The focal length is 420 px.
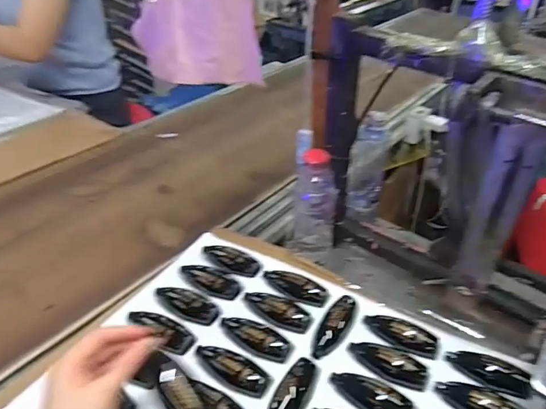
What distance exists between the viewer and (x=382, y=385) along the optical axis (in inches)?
19.41

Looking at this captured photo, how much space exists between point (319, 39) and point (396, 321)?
0.392 m

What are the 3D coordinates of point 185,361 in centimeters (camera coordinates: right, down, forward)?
(-10.3, 19.3, 53.3)

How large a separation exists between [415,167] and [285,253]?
102.4 cm

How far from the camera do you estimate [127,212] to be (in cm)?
91.5

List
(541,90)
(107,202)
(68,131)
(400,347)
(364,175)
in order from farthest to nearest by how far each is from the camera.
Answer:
(68,131), (107,202), (364,175), (400,347), (541,90)

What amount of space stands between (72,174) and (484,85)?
36.35 inches

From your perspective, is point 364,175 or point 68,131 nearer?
point 364,175

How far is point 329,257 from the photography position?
2.418 feet

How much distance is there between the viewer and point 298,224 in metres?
0.650

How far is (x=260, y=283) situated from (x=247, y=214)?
9.76 inches

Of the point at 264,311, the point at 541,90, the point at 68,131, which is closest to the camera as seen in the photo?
the point at 541,90

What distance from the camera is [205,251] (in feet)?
2.337

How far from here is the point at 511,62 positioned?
408 mm

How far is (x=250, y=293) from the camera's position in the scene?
62.2cm

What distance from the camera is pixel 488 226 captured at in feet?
1.612

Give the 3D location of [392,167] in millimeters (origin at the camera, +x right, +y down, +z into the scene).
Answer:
(430, -131, 1467)

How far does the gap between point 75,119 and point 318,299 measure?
0.902 m

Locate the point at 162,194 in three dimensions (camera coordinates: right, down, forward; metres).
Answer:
(-0.234, -0.021, 0.963)

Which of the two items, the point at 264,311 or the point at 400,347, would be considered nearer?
the point at 400,347

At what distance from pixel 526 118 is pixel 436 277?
0.951 ft

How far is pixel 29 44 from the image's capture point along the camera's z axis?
1.392 meters

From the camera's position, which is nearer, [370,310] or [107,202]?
[370,310]
